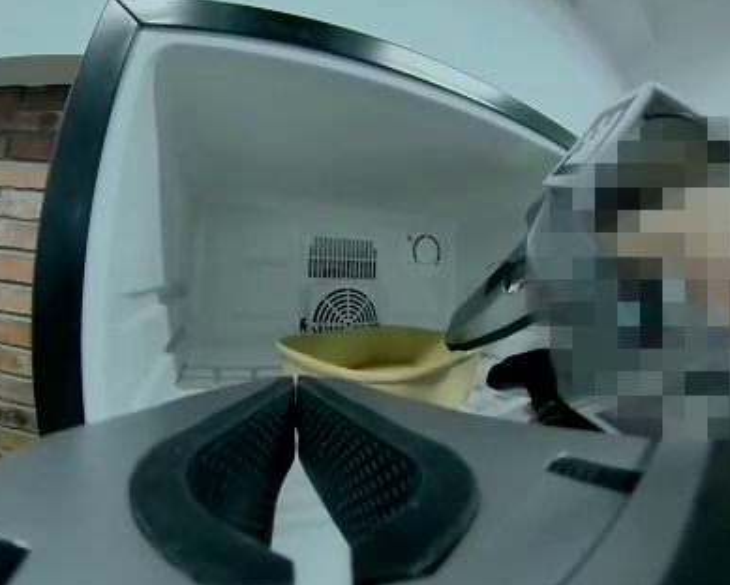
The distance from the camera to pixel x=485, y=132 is 16cm.
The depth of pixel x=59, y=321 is 6cm.
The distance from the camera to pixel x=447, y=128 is 16cm.
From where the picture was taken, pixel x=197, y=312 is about 27cm away.
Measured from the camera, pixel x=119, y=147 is 7cm away.
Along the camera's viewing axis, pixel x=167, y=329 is 17cm out.
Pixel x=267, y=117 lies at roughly 13cm from the camera.
